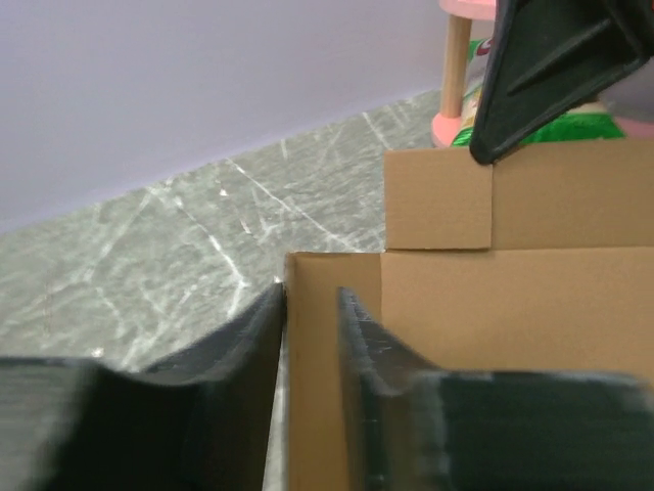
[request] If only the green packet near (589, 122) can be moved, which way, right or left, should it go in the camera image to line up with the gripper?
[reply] left
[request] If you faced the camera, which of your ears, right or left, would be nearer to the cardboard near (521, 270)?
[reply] left
